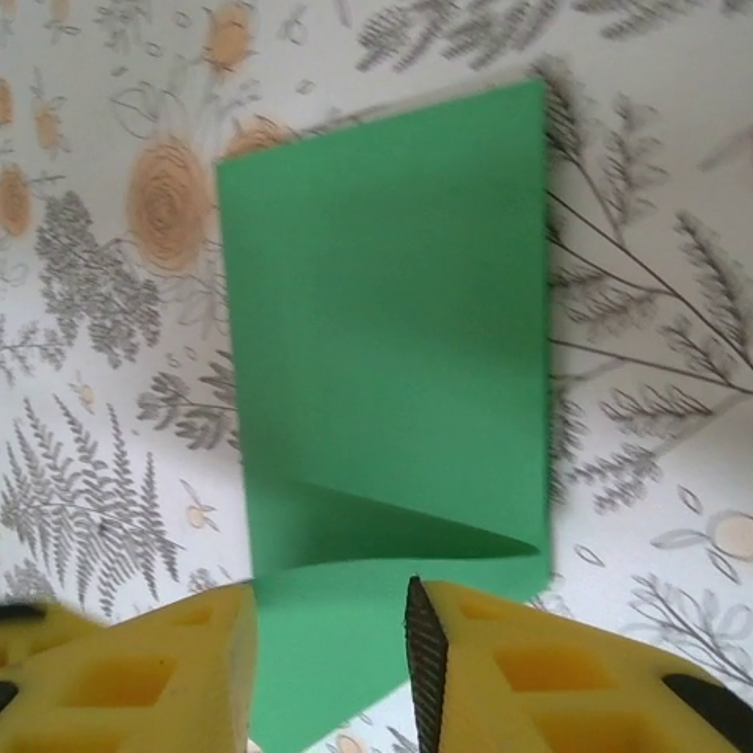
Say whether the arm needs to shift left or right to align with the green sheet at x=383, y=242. right
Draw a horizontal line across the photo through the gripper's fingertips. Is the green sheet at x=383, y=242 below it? no
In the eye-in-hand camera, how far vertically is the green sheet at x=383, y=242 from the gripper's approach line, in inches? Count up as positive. +1.5
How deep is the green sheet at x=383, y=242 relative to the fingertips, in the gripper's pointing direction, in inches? 3.0
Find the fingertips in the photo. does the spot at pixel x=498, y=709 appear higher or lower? lower
